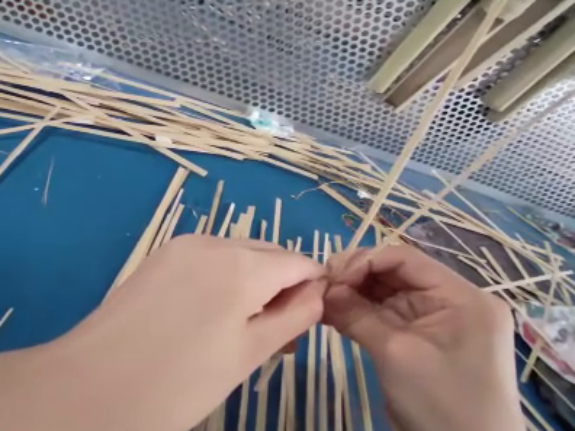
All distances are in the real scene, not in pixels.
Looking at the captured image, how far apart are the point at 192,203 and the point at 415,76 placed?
312mm

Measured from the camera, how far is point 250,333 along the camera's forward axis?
0.15 metres

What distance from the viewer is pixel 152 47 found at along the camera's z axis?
46.4 centimetres

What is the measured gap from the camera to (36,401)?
0.13 metres

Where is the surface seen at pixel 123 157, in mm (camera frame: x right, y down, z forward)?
(-142, -67, 371)

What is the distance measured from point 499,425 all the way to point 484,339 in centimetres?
3.5

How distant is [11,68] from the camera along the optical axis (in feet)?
1.23

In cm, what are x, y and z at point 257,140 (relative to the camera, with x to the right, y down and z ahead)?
(-3.6, -11.2, 49.8)

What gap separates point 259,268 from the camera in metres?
0.15

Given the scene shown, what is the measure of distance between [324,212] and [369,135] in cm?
19.7

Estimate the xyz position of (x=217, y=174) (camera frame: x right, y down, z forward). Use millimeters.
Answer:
(-68, -52, 419)

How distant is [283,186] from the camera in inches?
17.95

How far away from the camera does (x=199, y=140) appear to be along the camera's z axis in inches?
17.32

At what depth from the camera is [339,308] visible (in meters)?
0.20

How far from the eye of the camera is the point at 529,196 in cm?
72.2
